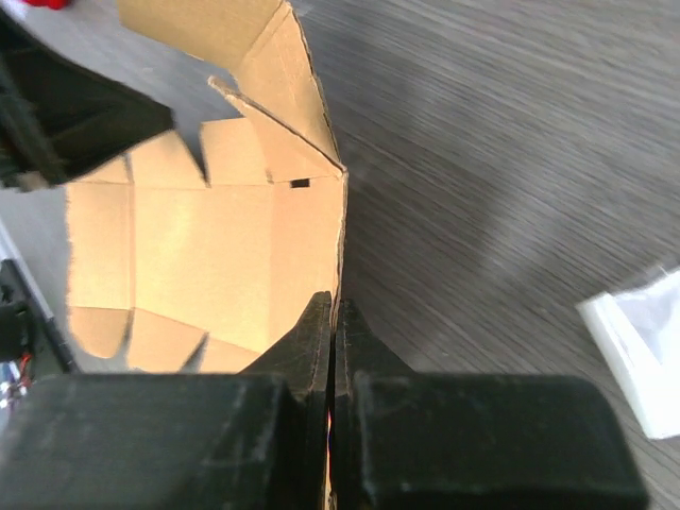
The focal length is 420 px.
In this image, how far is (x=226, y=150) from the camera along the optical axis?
271 mm

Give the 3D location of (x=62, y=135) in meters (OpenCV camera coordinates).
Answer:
(-0.144, -0.061, 0.212)

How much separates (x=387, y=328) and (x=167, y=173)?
7.99 inches

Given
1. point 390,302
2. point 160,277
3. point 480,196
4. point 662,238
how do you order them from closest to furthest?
point 662,238 → point 480,196 → point 390,302 → point 160,277

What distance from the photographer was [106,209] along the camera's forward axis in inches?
13.11

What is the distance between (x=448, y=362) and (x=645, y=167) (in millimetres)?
113

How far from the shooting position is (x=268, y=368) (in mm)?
82

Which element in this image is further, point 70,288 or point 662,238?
point 70,288

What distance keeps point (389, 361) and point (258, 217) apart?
198 mm

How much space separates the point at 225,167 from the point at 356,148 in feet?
0.324

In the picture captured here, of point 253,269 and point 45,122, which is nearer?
point 45,122

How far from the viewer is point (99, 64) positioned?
0.382 metres

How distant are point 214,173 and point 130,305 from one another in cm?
14.0

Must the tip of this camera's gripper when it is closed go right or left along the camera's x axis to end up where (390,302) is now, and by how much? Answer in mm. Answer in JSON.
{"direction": "right", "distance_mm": 28}

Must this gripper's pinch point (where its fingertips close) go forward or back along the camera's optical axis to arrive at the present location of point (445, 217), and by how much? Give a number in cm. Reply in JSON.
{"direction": "forward", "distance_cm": 4.7}

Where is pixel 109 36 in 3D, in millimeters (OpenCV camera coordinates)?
(-210, -197, 372)

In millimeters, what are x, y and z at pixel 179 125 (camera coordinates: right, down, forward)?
(-123, -97, 313)

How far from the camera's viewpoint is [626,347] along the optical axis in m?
0.149

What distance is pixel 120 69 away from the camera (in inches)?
14.24

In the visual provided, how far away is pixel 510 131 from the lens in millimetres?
180

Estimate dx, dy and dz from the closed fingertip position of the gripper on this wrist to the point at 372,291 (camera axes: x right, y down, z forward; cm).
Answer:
(1.9, 0.2, 7.0)

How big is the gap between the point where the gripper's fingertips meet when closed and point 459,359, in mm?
79

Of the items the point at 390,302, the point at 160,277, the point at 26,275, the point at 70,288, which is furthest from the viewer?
the point at 26,275

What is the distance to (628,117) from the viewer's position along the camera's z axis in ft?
0.512

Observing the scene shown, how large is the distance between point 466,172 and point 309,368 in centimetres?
14.0

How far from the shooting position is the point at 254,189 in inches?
10.51

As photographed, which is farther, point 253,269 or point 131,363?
point 131,363
